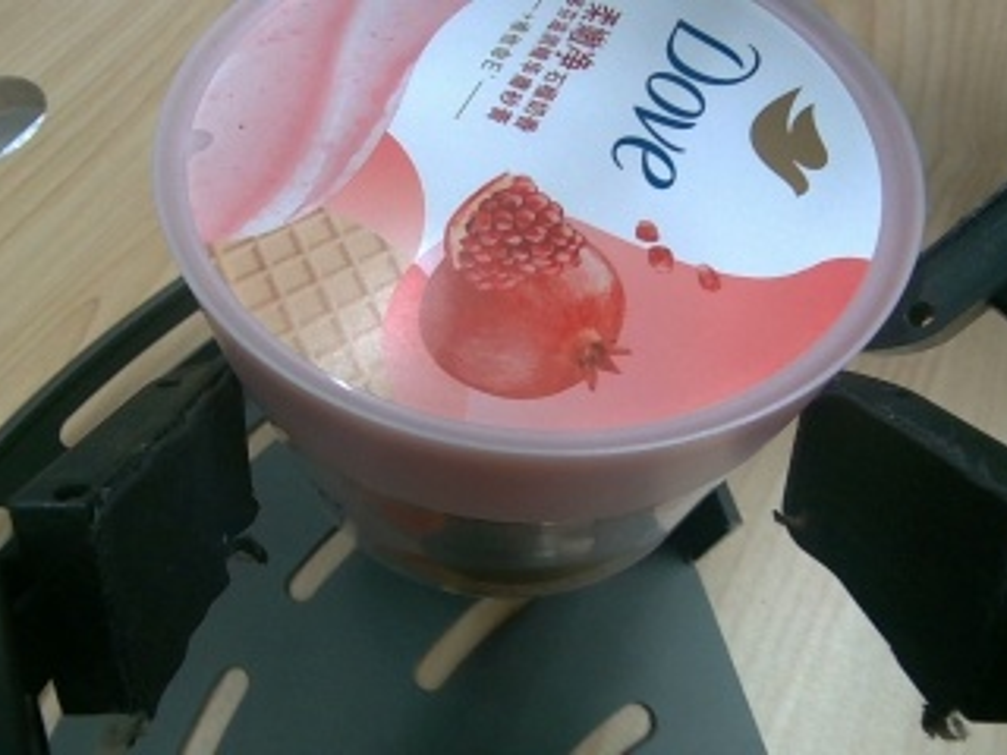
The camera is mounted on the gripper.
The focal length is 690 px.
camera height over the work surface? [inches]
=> 7.2
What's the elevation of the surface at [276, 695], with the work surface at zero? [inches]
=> 0.0
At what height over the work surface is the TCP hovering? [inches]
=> 3.0
